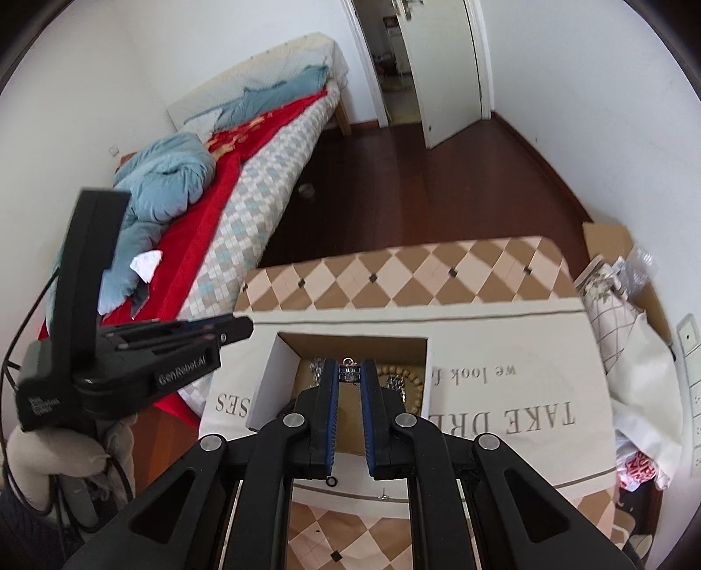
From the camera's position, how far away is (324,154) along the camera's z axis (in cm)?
179.5

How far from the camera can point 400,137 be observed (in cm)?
167.4

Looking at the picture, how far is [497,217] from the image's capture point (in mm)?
1016

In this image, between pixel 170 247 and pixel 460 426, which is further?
pixel 170 247

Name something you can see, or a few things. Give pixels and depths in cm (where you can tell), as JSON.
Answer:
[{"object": "thin chain necklace", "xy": [349, 372]}, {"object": "open cardboard box", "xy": [272, 377], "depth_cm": 29.8}, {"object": "lettered cloth", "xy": [526, 395], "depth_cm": 25.1}]

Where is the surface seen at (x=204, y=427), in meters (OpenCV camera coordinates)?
(-0.220, 0.198, 0.337)

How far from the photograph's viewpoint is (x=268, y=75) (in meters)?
1.44

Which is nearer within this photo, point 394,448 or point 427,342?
point 394,448

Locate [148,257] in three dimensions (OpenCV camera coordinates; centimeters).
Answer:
(-49.3, -10.0, 52.9)

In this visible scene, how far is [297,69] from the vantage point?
139.4 centimetres

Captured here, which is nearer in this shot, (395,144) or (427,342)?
(427,342)

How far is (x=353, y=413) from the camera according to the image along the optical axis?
0.983 feet

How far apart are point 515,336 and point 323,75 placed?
1917 millimetres

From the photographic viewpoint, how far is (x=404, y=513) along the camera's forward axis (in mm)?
217

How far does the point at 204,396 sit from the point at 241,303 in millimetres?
189

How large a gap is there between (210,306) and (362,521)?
0.45m

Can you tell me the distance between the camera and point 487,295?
34.0 cm

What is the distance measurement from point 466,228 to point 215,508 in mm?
1164
